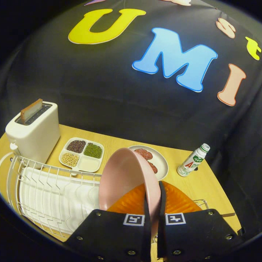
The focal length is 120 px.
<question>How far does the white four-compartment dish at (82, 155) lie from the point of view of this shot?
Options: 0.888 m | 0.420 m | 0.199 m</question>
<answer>0.420 m</answer>
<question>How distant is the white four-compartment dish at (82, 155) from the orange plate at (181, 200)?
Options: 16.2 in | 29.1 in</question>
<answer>16.2 in</answer>
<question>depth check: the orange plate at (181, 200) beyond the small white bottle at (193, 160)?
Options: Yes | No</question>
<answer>No</answer>
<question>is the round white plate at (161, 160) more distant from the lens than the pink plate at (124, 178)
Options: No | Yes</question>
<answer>Yes</answer>
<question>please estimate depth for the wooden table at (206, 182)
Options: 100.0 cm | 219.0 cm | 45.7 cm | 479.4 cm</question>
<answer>45.7 cm</answer>
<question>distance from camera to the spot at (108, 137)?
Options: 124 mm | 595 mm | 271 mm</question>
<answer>595 mm</answer>
